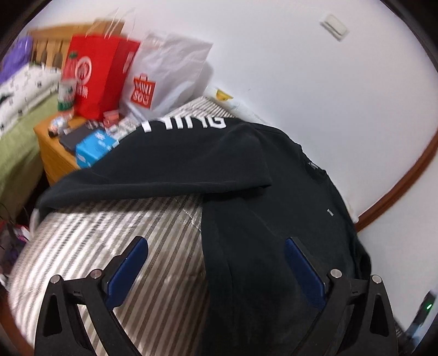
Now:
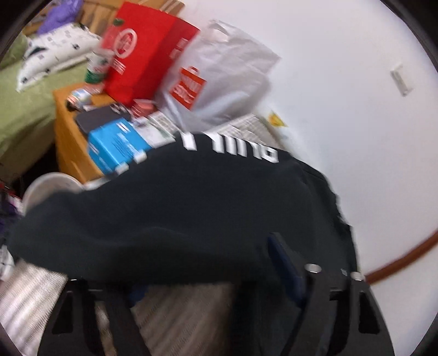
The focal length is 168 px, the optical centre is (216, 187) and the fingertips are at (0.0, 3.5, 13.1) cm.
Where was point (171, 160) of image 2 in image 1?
[134, 139]
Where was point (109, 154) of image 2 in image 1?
[94, 157]
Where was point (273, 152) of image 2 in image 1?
[220, 120]
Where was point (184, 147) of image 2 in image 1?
[144, 131]
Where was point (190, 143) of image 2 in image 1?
[147, 127]
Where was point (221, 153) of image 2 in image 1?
[172, 129]
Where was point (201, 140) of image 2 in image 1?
[155, 124]
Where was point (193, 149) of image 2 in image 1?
[149, 131]
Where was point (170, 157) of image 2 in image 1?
[133, 138]
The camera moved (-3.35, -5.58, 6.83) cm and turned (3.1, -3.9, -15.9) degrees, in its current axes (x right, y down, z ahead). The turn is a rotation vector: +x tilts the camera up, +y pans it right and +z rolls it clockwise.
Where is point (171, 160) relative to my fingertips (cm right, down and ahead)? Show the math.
In image 1: (134, 139)
Lens distortion: too large to triangulate
Depth by eye ~ 14.2 cm
Right of the camera ~ -3.9 cm
Down from the camera ~ -2.4 cm
From the fingertips = (right, down, depth) - fingertips = (-3.9, -2.4, 14.2) - (0.0, 3.5, 13.1) = (-3.9, -5.9, 1.1) cm
Between the fingers? no
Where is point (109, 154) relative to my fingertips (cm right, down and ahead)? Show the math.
In image 1: (94, 157)
Lens distortion: too large to triangulate
Depth by eye ~ 21.6 cm
Right of the camera ~ -16.4 cm
Down from the camera ~ -5.2 cm
From the fingertips = (right, down, depth) - fingertips = (-16.4, -5.2, 21.6) - (0.0, 3.5, 13.1) = (-16.4, -8.7, 8.5) cm
Between the fingers? no
